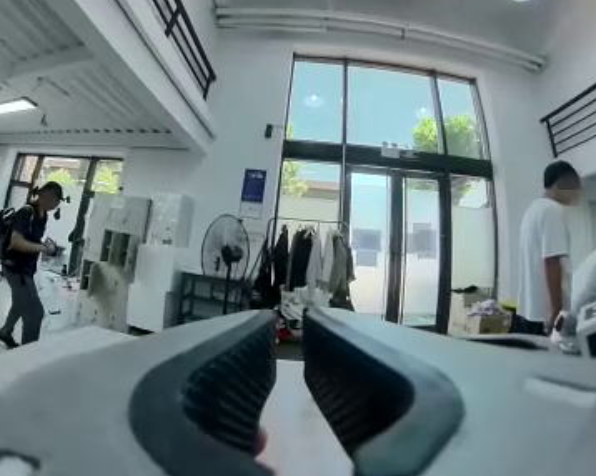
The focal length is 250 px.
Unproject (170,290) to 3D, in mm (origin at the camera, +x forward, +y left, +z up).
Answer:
(2751, 1464, -648)

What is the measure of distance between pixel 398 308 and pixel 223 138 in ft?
11.587

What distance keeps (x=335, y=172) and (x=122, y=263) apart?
310.7 cm

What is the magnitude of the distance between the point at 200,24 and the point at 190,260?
3.474 m

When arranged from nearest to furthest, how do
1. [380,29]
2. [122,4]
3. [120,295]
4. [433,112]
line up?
1. [122,4]
2. [120,295]
3. [380,29]
4. [433,112]

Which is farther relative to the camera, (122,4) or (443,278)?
(443,278)

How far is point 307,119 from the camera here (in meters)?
3.595

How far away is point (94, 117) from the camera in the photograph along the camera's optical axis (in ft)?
8.920

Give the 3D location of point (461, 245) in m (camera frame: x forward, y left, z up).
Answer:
(3.547, -2.539, -0.194)

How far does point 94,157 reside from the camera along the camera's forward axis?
11.549 ft

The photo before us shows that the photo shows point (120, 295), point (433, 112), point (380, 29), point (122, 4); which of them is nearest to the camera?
point (122, 4)

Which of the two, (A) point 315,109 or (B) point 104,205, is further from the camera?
(A) point 315,109

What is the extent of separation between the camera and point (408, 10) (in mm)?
3166

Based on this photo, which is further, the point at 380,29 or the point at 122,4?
the point at 380,29

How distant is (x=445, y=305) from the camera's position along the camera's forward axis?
347.1 cm

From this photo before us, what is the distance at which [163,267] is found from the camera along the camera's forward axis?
2721 mm

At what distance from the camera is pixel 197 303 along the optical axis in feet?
10.390

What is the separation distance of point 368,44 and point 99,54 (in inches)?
158.38

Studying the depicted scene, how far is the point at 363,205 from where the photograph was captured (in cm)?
359.2

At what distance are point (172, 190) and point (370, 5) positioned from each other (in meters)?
4.627

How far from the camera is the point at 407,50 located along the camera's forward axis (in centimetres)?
338.1

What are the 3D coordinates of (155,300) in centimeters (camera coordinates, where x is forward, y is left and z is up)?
(269.6, 163.0, -77.2)

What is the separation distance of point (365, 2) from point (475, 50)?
2.213m
